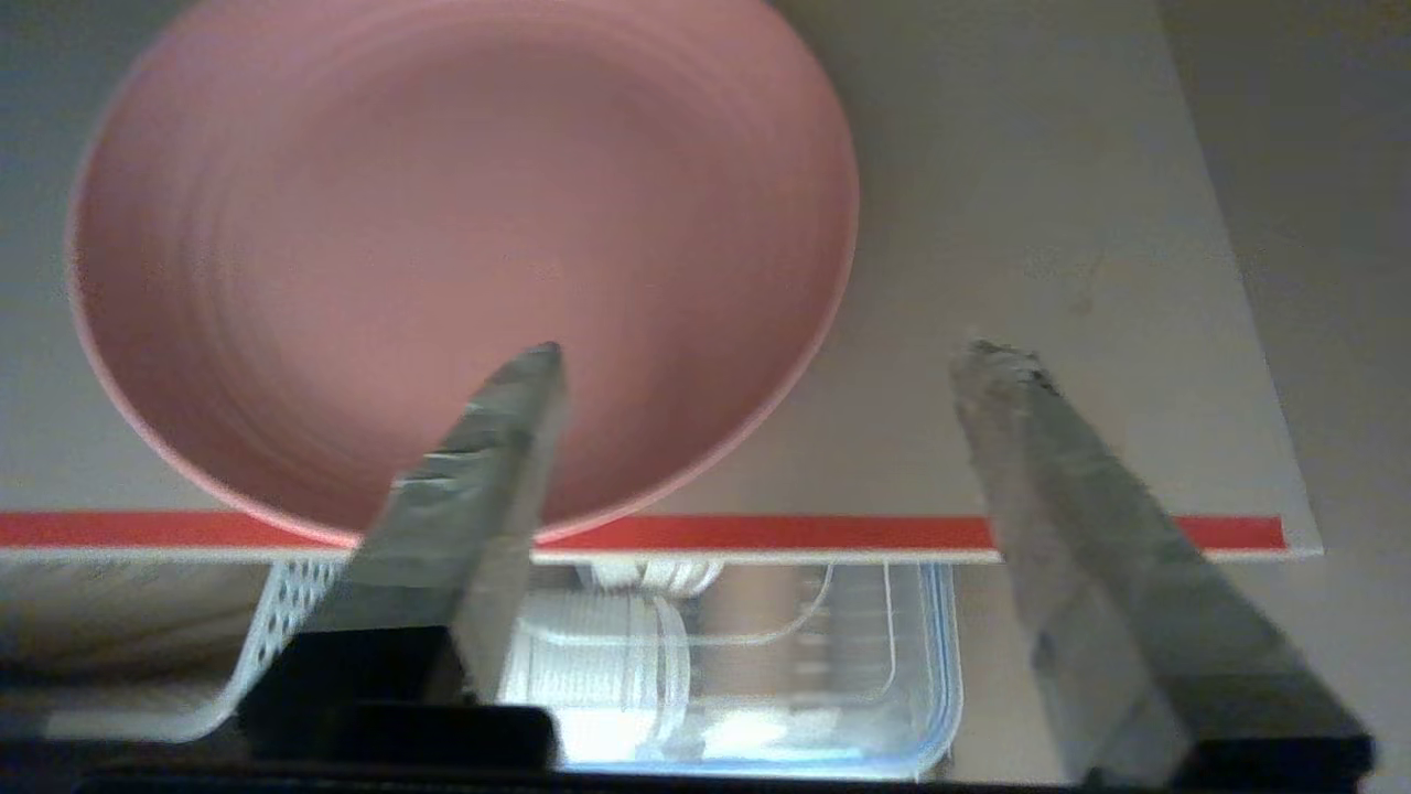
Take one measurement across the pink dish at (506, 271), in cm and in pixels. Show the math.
Real span ≈ 19.5 cm
Opposite edges: (72, 271), (849, 271)
Span in the image = 849 − 72 = 777 px
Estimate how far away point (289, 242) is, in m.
0.21
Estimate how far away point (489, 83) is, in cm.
23.4
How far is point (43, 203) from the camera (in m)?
0.21
